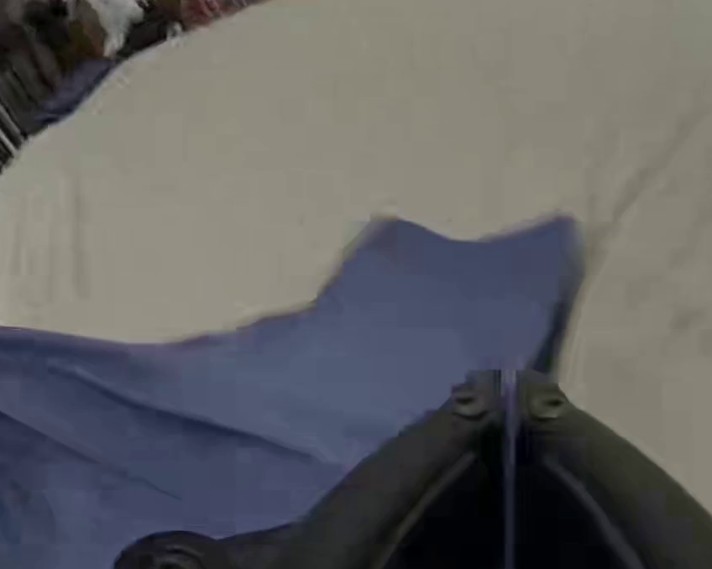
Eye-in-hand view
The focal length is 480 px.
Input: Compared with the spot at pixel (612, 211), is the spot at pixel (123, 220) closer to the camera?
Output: no
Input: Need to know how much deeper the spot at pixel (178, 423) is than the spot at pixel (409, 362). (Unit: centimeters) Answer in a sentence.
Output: The distance from the camera to the spot at pixel (178, 423) exceeds that to the spot at pixel (409, 362) by 7 cm.
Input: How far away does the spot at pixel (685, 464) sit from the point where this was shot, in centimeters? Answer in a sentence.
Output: The image puts the spot at pixel (685, 464) at a depth of 17 cm.
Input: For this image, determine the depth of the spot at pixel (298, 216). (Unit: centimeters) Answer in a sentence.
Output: Seen from the camera, the spot at pixel (298, 216) lies at a depth of 41 cm.
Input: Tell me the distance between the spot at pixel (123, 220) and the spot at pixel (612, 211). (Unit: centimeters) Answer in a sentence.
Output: The distance from the spot at pixel (123, 220) to the spot at pixel (612, 211) is 55 cm.
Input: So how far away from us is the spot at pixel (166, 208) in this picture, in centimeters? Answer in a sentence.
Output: The camera is separated from the spot at pixel (166, 208) by 53 cm.
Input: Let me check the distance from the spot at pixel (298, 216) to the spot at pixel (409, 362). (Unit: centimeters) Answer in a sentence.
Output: The Euclidean distance from the spot at pixel (298, 216) to the spot at pixel (409, 362) measures 18 cm.
